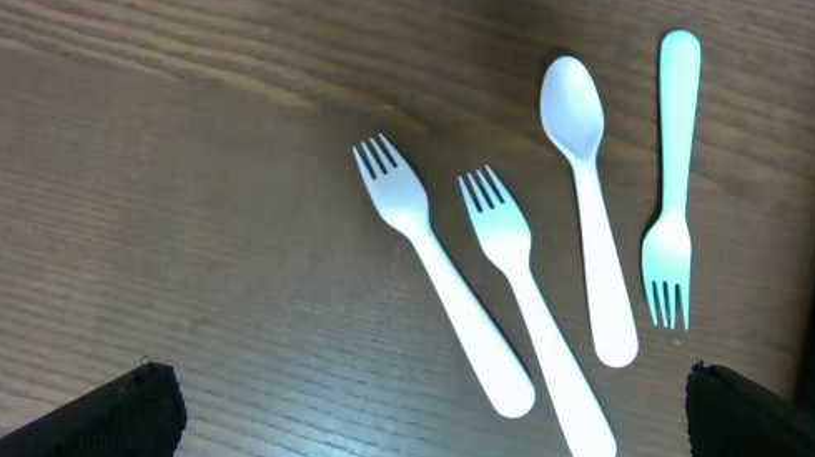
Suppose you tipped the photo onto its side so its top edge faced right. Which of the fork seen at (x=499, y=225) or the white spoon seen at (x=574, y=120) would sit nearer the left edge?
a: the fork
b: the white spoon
a
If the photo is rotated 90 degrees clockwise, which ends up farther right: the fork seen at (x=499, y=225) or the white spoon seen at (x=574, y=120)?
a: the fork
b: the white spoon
b
